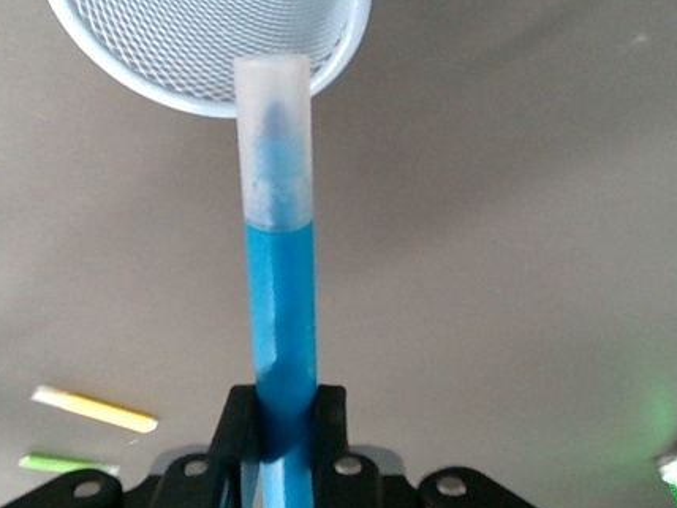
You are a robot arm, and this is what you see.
Is the marker near (280,290) nearer than 24 cm to the camera or not? True or false?
Answer:
true
Could you work out the distance between the marker near (280,290) and the surface at (287,428)?
Answer:
Between the marker near (280,290) and the surface at (287,428), the distance is 3.5 cm.
Give the depth of the surface at (630,431) relative to the camera.
Answer:
The surface at (630,431) is at a depth of 60.2 cm.
I need to know if the surface at (293,37) is closer than 9 cm to the camera. True or false?
Answer:
false
